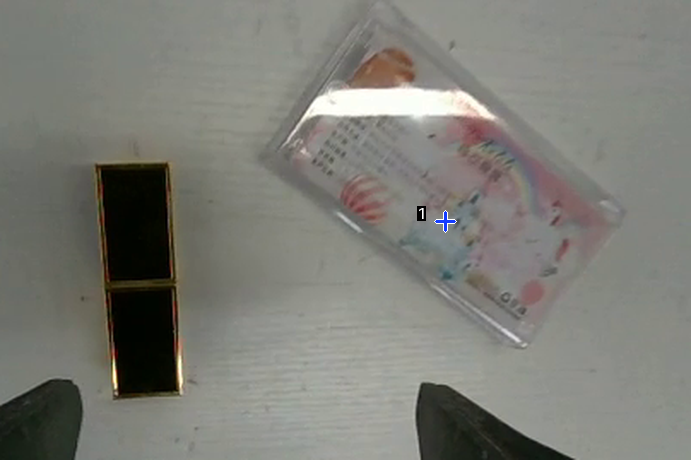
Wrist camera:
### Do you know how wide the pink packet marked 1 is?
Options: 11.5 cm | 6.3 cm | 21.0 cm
6.3 cm

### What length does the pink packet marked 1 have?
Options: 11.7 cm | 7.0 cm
11.7 cm

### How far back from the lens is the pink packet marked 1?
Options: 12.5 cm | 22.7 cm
22.7 cm

